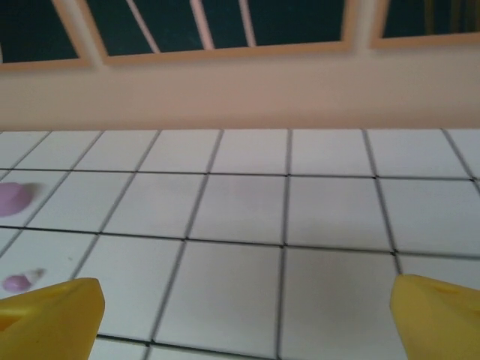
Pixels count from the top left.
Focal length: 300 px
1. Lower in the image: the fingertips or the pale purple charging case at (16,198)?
the fingertips
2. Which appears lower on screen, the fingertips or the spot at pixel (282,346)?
the spot at pixel (282,346)
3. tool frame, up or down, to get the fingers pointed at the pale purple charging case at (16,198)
down
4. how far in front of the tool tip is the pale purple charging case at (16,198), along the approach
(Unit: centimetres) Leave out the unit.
24.3
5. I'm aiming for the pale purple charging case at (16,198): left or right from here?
left
